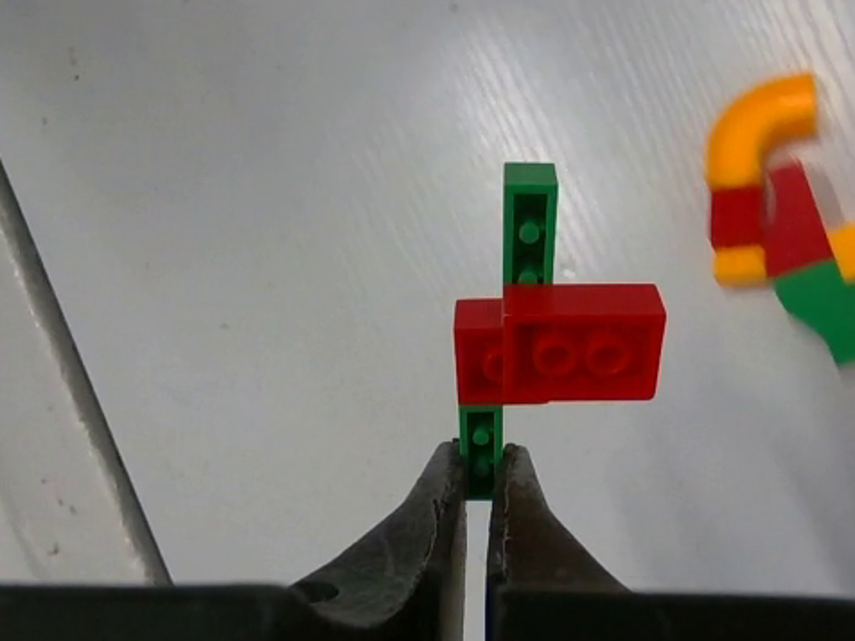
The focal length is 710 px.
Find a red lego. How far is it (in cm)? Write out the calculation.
Pixel: (581, 342)
Edges: (503, 343), (661, 343)
Size in pixels = 661 - 503 = 158 px
Actual size ≈ 2.3 cm
Depth = focal length * actual size / size in pixels = 710 * 2.3 / 158 = 10.3 cm
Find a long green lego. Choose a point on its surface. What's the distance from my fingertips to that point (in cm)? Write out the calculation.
Where the fingertips would meet: pixel (484, 460), depth ≈ 14.9 cm
Long green lego: pixel (528, 180), depth ≈ 10.3 cm
Forward = object depth - fingertip depth = 10.3 - 14.9 = -4.6 cm
Right of the fingertips ≈ 0.8 cm
Down from the fingertips ≈ -4.7 cm
Total distance = sqrt(forward^2 + right^2 + down^2) = sqrt((-4.6)^2 + 0.8^2 + (-4.7)^2) = 6.6 cm
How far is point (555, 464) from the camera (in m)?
0.274
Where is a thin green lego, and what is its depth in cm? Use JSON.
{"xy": [482, 422], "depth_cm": 13.2}
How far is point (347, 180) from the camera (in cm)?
29.6
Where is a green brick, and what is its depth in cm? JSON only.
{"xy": [816, 297], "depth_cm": 21.2}
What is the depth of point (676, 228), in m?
0.242
